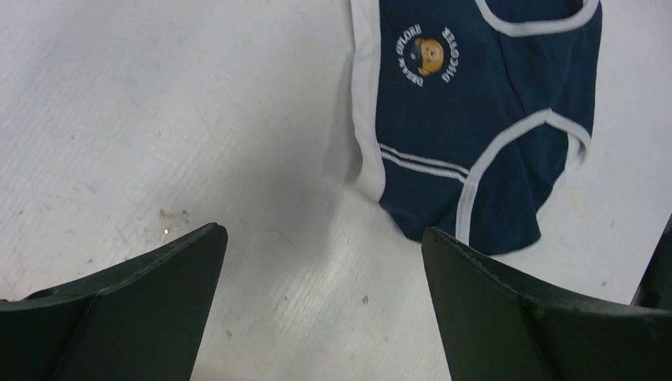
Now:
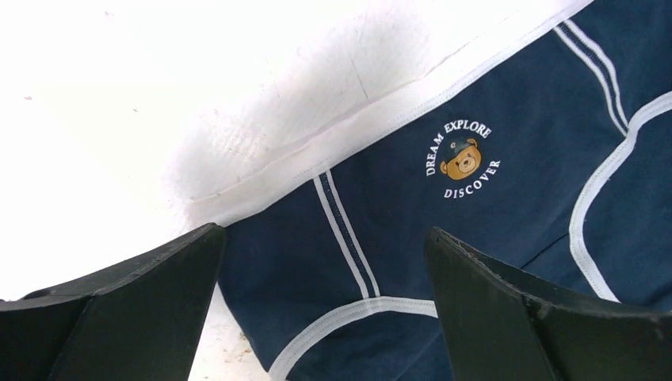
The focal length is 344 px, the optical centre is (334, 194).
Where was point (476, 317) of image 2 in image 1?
on the gripper
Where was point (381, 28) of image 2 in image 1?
out of view
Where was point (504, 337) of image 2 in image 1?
on the gripper
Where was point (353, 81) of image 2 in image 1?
out of view
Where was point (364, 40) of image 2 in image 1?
out of view
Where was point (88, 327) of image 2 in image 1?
on the gripper
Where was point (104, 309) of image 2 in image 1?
on the gripper
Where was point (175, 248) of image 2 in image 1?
on the gripper
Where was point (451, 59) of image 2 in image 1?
out of view
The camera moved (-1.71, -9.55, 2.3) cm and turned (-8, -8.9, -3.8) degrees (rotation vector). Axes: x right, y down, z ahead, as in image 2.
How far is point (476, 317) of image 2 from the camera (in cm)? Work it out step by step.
Same point in image 1: it moves with the camera, so can't triangulate
Depth ≈ 9.4 cm
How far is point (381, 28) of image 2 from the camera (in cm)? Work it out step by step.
Same point in image 1: out of view, so can't triangulate
Depth ≈ 15.7 cm
